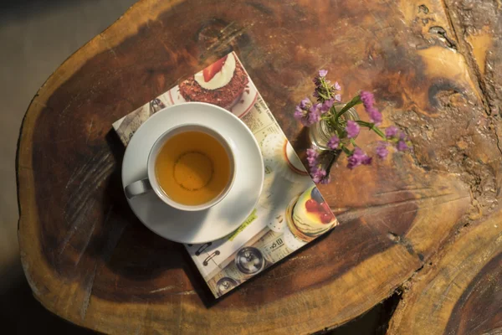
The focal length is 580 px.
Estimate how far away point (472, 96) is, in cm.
63.7
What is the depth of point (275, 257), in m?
0.620
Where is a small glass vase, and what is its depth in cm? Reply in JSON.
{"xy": [327, 130], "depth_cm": 59.9}
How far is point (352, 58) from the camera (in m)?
0.634
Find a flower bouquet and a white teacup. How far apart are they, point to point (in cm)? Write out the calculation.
Flower bouquet: at (343, 128), depth ≈ 56.8 cm
White teacup: at (153, 177), depth ≈ 57.1 cm
Offset in the image plane ≈ 19.4 cm
Depth offset = 57.1 - 56.8 = 0.3 cm
Distance = sqrt(offset in the image plane^2 + depth offset^2) = sqrt(19.4^2 + 0.3^2) = 19.4 cm
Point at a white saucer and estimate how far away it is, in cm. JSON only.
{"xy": [219, 211], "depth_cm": 60.1}
